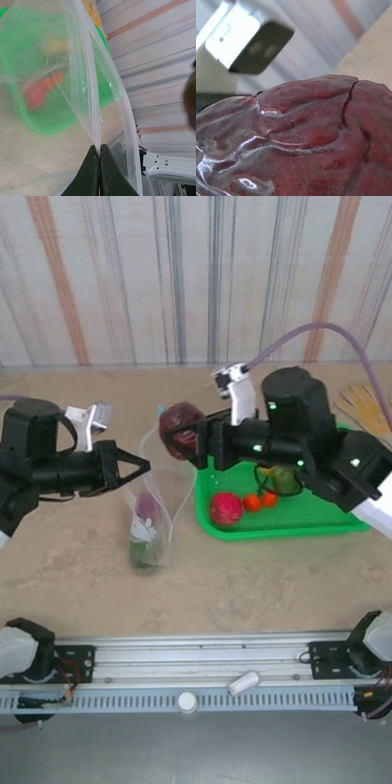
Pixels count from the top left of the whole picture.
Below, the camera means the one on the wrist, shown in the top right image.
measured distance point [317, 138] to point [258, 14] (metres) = 0.110
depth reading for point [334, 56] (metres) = 0.820
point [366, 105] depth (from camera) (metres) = 0.087
